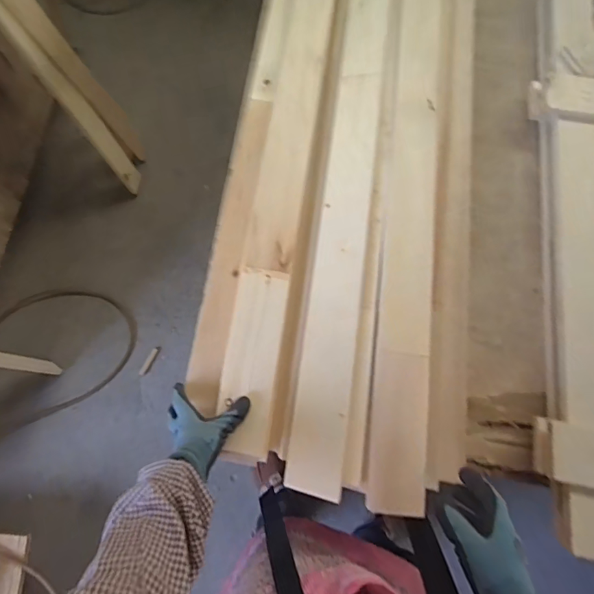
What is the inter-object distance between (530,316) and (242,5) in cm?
141.1

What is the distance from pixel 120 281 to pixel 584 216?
1.12 m

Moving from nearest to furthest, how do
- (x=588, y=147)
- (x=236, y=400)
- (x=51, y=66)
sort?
(x=236, y=400) < (x=588, y=147) < (x=51, y=66)

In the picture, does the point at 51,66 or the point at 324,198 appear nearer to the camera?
the point at 324,198

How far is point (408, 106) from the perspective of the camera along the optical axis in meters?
0.66

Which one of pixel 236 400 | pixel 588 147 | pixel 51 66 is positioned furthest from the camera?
pixel 51 66

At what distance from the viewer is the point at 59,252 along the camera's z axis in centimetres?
120.9

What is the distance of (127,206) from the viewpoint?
4.127 ft

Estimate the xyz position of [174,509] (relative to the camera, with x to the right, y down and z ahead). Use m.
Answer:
(-0.125, 0.204, 0.437)

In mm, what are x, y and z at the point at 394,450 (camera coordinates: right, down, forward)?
(116, 186, 592)

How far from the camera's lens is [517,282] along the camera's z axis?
71.4 centimetres

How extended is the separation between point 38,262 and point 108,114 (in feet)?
1.64

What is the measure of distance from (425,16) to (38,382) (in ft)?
4.20

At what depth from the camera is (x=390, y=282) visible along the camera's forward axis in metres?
0.61

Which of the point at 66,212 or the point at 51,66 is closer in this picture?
the point at 51,66

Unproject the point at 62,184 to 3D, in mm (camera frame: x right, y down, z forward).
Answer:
(-759, -363, 1223)

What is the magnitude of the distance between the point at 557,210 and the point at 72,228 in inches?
48.81

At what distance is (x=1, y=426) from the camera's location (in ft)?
3.73

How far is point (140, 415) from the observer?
3.907ft

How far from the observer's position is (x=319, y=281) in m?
0.63

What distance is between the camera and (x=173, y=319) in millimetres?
1245

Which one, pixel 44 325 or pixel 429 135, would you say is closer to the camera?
pixel 429 135

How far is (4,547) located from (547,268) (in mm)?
1261
